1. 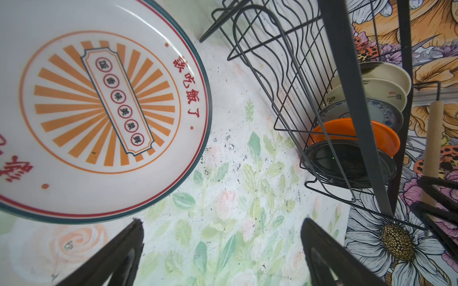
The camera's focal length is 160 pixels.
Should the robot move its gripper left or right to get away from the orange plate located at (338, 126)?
left
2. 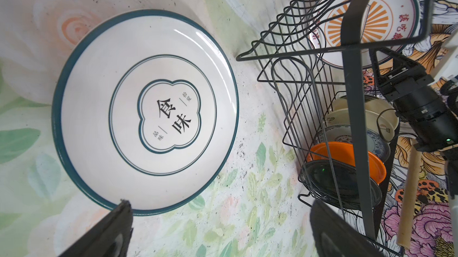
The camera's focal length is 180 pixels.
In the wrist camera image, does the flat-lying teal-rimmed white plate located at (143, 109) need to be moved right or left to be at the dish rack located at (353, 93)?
right
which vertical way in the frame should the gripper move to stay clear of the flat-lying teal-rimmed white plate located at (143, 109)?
down
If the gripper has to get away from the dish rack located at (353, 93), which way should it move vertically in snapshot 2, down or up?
down
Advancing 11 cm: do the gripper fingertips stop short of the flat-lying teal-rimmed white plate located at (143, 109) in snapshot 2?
no
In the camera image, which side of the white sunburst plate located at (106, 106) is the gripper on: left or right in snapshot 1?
right
